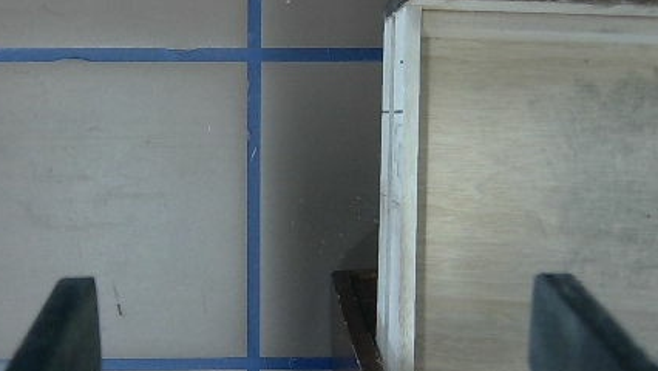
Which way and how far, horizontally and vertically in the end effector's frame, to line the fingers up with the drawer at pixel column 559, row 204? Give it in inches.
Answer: It's 6.1in right and 2.8in down.
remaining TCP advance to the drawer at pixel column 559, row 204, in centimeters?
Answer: 25.6cm along the approach axis.
